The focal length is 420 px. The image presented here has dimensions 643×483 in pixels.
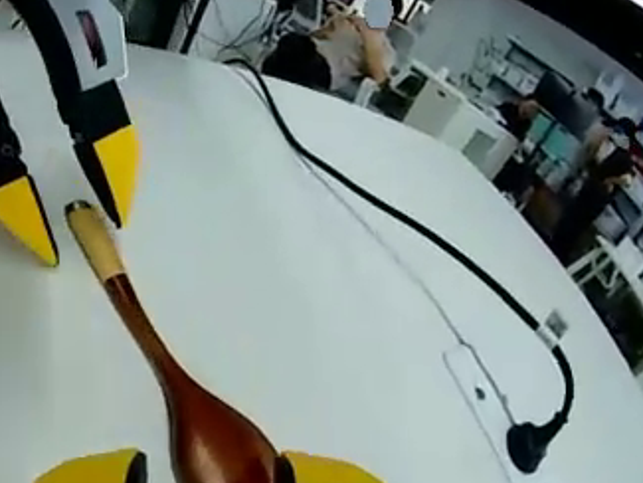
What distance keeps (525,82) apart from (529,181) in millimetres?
1702

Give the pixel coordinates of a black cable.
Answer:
(430, 234)

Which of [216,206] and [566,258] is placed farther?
[566,258]

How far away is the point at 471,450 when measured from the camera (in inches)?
8.56

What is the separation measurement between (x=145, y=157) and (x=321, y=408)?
193mm

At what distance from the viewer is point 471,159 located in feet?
10.813

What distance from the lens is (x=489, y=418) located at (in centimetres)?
24.9

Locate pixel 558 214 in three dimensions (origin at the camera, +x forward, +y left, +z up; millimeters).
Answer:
(3177, -2073, 250)

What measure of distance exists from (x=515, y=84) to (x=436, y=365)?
5.021 meters

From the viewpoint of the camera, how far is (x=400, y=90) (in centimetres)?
322.8

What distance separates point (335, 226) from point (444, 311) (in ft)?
0.352

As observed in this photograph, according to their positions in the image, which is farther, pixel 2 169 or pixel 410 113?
pixel 410 113

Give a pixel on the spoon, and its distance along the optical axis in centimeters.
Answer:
[218, 462], 12.8 centimeters

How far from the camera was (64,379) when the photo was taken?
12.4 cm

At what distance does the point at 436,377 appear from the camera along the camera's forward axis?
9.75 inches

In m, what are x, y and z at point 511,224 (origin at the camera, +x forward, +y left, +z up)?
(0.672, -0.333, 0.032)

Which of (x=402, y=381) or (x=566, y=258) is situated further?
(x=566, y=258)

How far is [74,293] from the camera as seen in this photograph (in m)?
0.153

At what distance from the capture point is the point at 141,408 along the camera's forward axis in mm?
135
